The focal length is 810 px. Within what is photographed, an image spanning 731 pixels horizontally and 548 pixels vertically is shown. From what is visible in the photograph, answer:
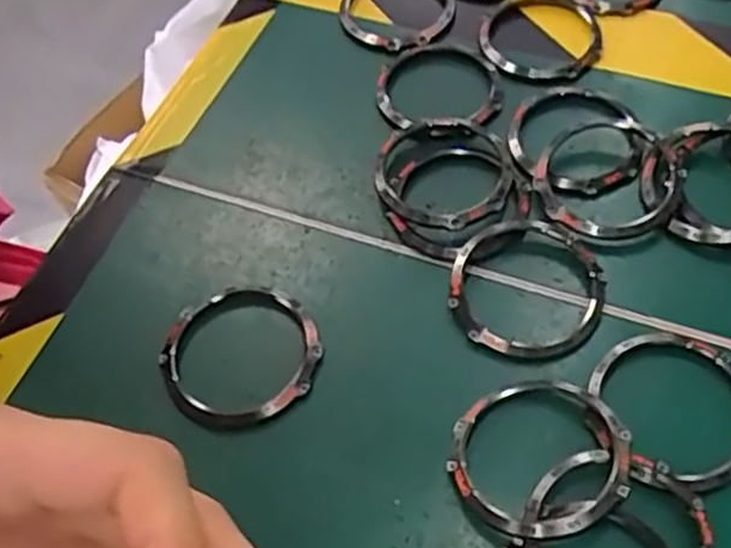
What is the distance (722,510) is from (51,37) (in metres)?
1.84

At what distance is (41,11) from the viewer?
180.0cm

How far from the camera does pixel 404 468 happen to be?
0.748ft

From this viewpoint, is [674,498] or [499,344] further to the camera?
[499,344]

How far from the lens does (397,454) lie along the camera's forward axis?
230mm

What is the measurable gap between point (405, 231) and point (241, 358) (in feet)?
0.22

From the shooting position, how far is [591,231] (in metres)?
0.26

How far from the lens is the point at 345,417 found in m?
0.24

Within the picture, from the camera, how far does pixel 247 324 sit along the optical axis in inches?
10.17

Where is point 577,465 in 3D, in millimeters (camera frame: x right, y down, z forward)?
(57, 52, 218)

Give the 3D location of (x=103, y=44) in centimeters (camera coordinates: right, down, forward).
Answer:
(-57.7, -50.5, 178.6)

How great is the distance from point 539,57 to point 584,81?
0.02 metres

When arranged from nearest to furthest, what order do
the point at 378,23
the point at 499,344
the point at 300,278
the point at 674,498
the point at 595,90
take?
the point at 674,498
the point at 499,344
the point at 300,278
the point at 595,90
the point at 378,23

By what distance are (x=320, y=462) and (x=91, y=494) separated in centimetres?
7.3

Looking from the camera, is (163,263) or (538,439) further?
(163,263)

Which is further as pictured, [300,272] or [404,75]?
[404,75]

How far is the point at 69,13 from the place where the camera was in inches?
71.74

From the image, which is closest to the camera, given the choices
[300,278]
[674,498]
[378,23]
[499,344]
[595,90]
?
[674,498]

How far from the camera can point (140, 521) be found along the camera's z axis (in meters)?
0.17

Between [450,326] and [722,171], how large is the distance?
0.12 m

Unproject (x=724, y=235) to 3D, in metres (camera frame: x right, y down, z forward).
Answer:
(0.115, -0.012, 0.253)

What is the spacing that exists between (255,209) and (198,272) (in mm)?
30

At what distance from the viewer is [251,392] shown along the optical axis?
0.808ft
